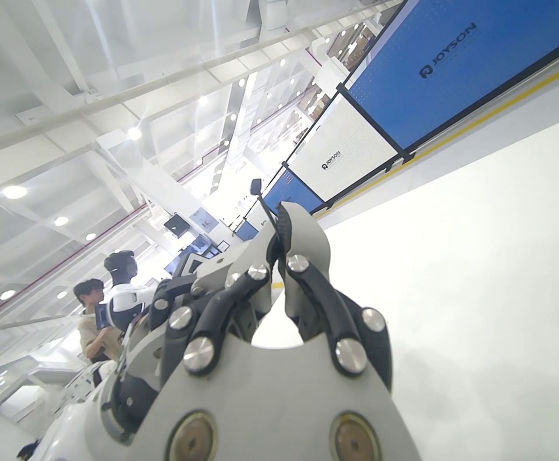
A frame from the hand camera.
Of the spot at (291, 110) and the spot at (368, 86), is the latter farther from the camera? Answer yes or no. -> no
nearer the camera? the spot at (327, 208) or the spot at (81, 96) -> the spot at (327, 208)
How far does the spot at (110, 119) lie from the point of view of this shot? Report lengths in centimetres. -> 501 cm
